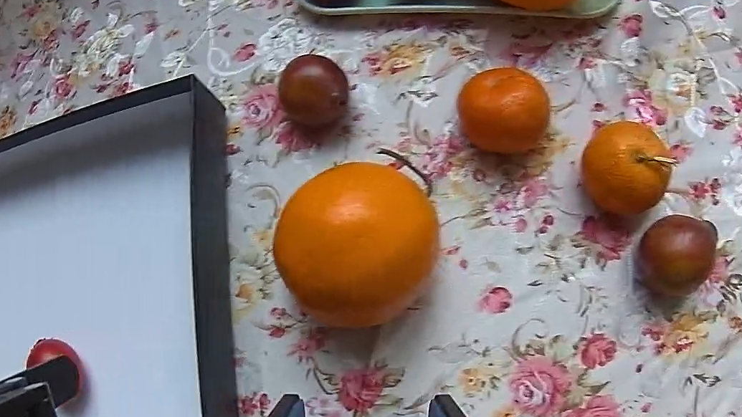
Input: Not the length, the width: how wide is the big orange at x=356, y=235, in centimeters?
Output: 6.4
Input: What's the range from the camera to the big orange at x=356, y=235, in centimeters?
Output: 19.1
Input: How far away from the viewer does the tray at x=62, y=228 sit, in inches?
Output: 11.1
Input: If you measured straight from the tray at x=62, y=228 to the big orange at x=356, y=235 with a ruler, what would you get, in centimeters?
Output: 20.4
